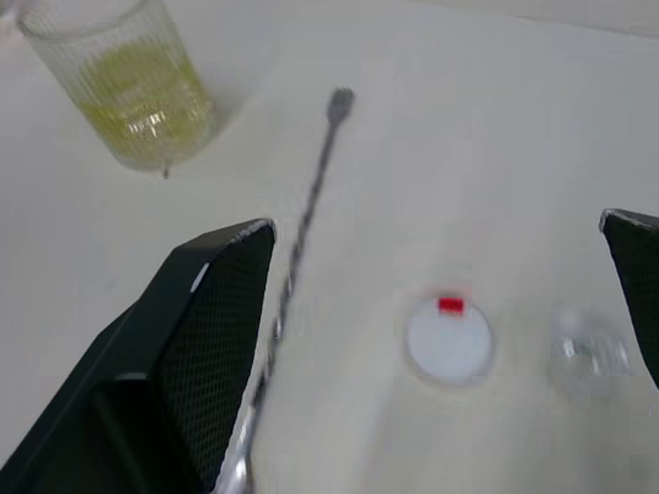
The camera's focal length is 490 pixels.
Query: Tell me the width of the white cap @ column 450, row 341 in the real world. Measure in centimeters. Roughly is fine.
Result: 4 cm
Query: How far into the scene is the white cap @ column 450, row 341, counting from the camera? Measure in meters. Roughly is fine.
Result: 0.21 m
